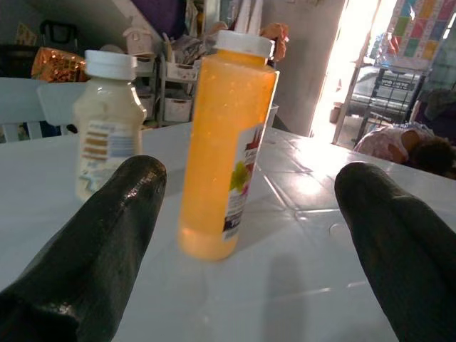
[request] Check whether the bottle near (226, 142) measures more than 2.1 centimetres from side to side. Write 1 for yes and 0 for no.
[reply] 1
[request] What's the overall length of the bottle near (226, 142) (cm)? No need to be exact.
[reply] 17 centimetres
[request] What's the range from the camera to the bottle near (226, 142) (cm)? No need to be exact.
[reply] 19 centimetres
